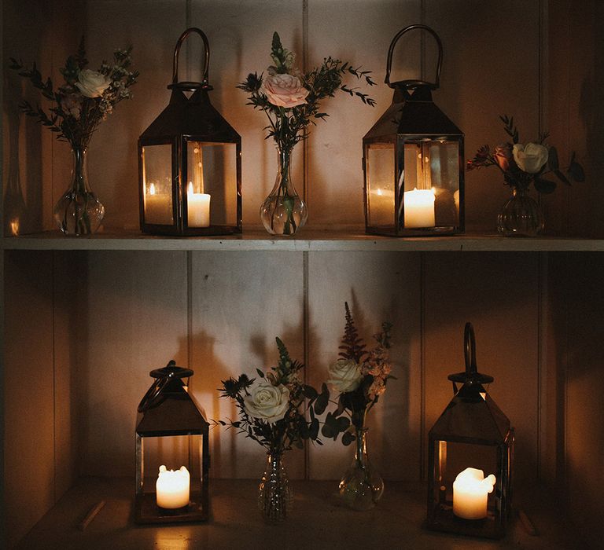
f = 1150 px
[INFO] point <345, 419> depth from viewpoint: 1.83 metres
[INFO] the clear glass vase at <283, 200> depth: 1.76 metres
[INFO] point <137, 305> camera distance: 1.99 metres
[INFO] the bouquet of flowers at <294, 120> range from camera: 1.77 metres
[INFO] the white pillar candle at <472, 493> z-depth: 1.78 metres
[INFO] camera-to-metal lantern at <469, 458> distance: 1.85 metres
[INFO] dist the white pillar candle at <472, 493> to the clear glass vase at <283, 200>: 0.54 metres
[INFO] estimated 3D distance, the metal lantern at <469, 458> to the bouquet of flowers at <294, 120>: 0.61 metres
